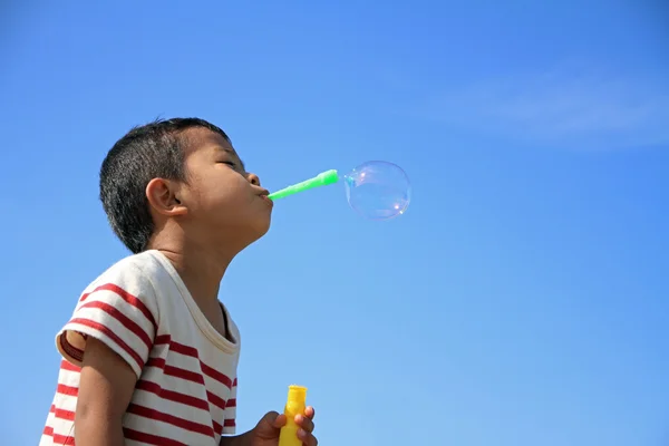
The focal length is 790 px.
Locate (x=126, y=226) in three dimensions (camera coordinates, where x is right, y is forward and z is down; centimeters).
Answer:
(-71, 268, 1)

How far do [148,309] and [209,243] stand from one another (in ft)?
1.38

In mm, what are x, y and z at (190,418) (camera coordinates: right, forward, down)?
(-417, 2266, 565)

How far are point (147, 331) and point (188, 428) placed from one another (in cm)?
32

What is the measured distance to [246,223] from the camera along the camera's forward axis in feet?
8.40

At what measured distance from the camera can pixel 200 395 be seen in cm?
231

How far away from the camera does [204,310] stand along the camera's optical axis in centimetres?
248

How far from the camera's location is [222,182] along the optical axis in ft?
8.50

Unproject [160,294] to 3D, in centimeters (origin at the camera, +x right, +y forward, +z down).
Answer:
(-50, 223, 20)

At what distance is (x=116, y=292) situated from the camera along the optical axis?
83.7 inches

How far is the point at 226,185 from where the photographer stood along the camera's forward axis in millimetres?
2580

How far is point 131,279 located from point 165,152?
671 mm

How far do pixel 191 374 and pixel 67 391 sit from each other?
0.35 meters

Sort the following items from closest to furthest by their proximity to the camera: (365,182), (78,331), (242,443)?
(78,331) < (242,443) < (365,182)

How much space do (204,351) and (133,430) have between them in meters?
0.35

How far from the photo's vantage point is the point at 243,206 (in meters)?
2.56

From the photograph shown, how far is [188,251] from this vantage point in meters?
2.51

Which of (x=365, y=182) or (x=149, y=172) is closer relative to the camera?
(x=149, y=172)

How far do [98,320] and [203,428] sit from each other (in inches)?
19.2

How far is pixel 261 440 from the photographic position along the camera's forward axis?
2.48m

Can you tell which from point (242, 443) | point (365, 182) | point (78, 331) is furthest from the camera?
point (365, 182)

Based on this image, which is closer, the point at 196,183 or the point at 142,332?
the point at 142,332
